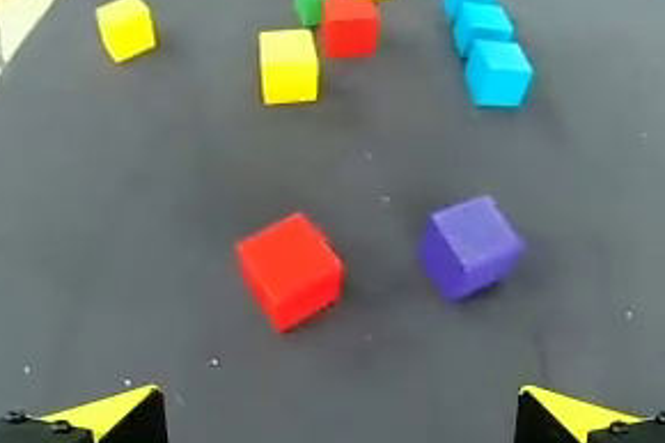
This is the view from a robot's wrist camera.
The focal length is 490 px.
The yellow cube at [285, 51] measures 3.1cm across.
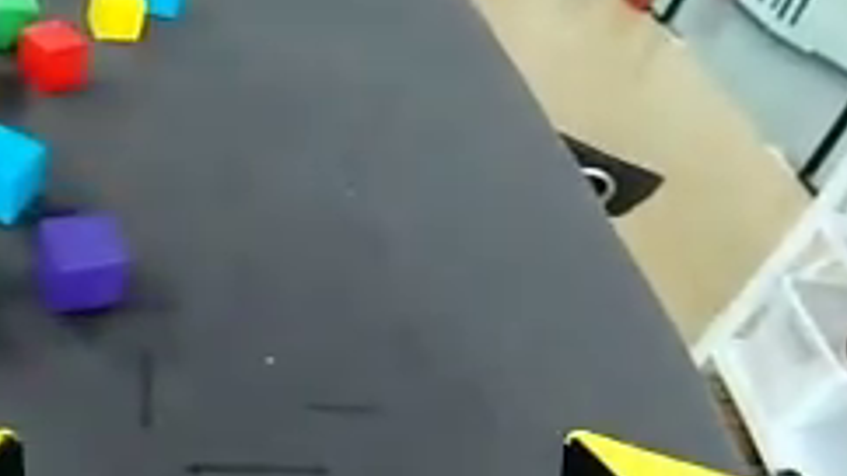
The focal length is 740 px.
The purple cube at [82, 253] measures 3.6cm across.
